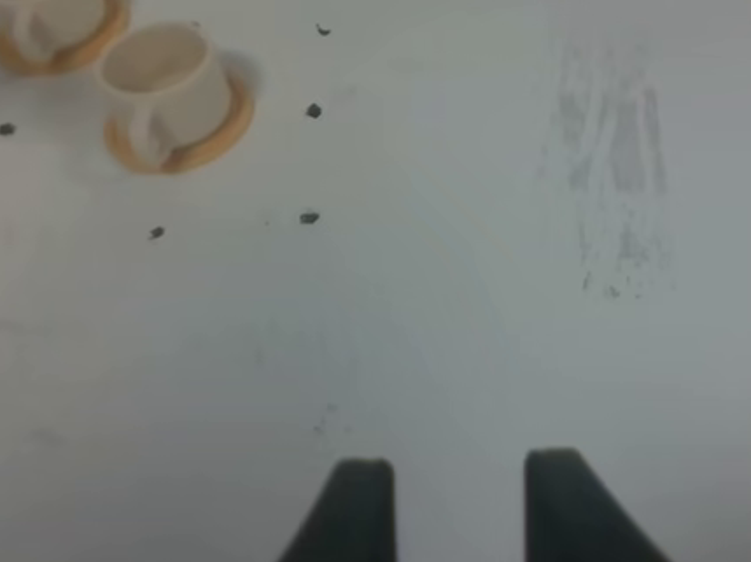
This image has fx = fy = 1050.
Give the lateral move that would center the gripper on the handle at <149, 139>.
left 12.4cm
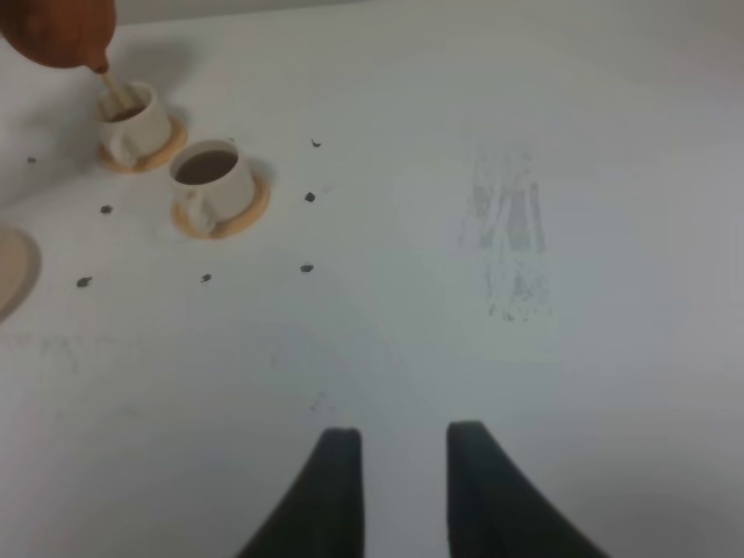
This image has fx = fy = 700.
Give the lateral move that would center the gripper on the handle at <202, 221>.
left 12.2cm
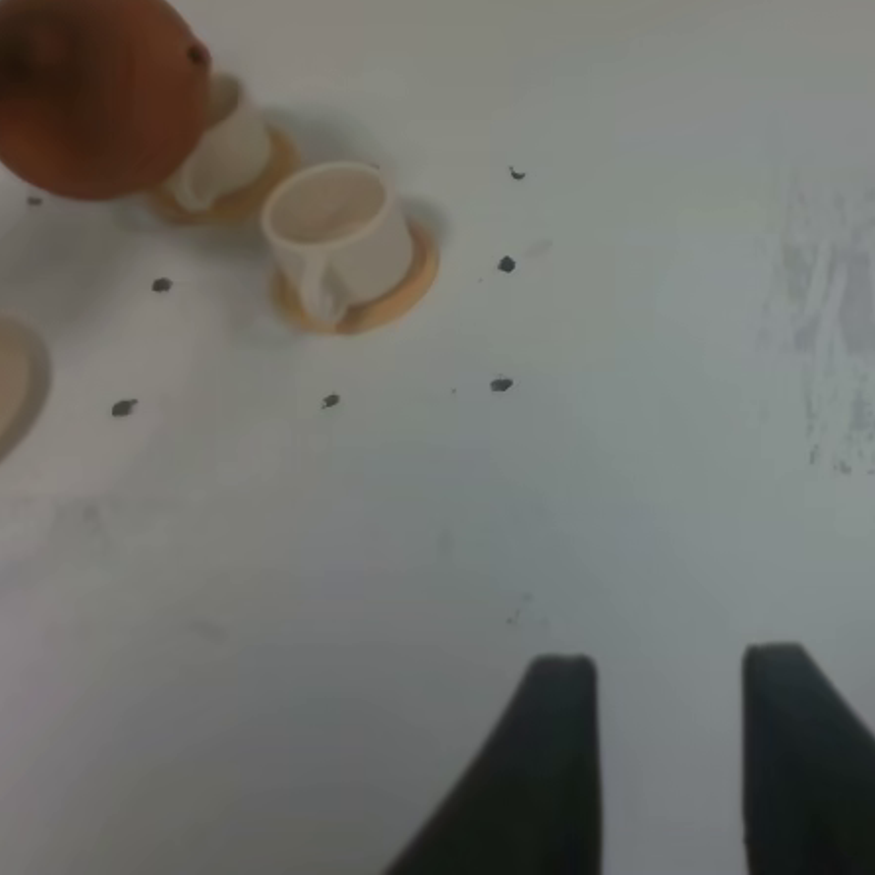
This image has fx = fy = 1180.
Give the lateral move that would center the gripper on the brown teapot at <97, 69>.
left 18.7cm
